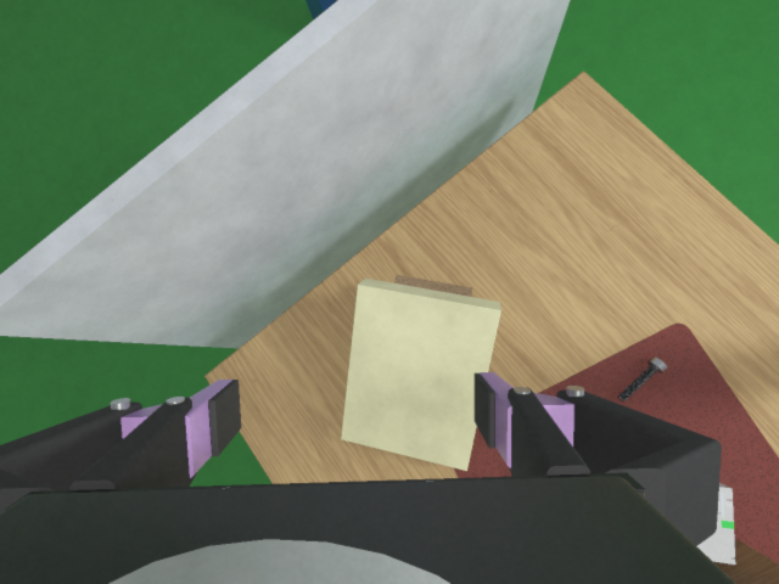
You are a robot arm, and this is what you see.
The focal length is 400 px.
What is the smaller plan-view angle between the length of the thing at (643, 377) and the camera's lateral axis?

42 degrees

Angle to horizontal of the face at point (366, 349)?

24 degrees

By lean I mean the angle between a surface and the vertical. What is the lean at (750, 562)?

0 degrees

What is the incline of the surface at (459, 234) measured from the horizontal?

0 degrees

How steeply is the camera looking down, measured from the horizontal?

77 degrees

